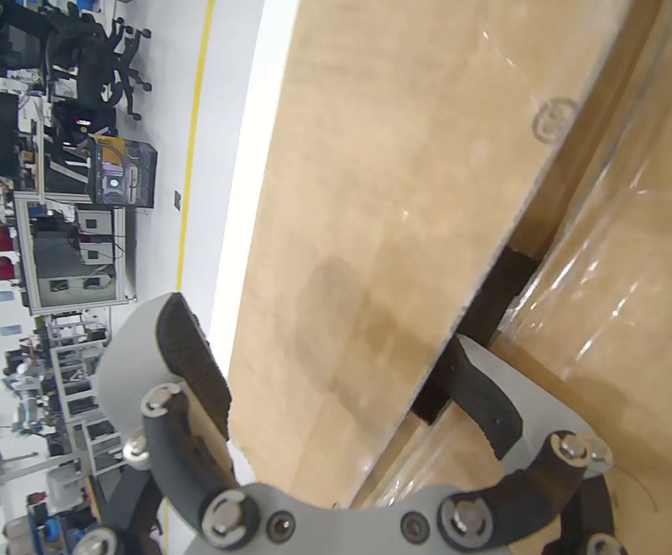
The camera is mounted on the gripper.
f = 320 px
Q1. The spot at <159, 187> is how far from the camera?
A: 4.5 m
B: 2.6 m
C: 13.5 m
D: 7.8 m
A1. B

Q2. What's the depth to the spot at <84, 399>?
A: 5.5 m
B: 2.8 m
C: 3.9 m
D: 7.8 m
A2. C

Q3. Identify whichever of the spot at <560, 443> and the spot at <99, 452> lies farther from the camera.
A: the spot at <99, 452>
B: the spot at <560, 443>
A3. A

